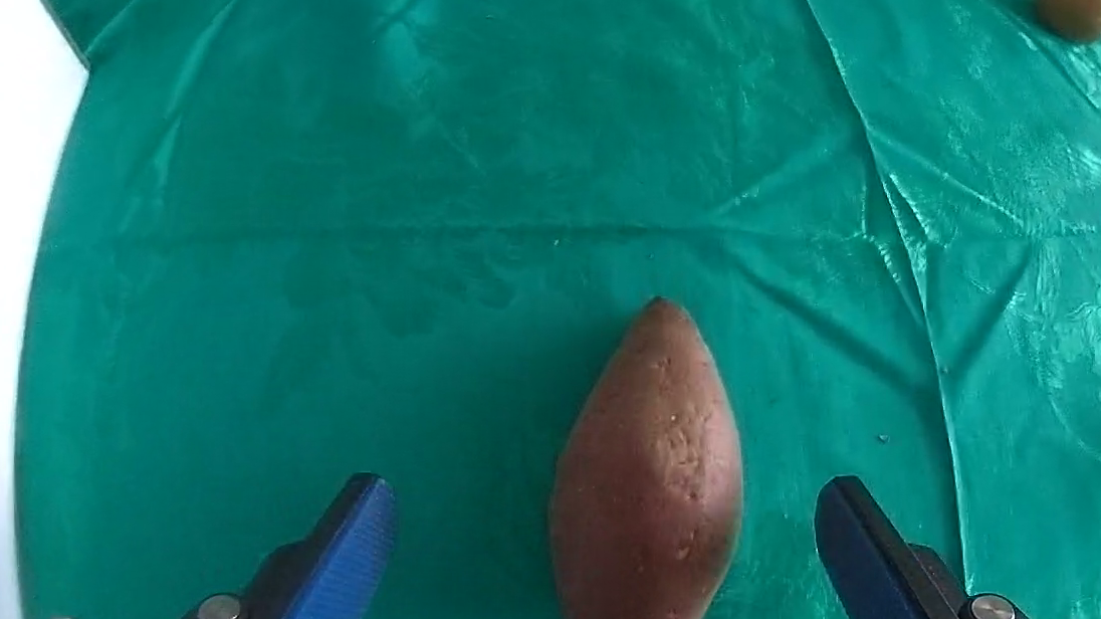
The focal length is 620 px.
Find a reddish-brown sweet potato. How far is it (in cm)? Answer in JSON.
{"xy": [649, 468], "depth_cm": 11.3}
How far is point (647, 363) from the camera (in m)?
0.127
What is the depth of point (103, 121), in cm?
16.7
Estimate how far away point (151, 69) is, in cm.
17.7
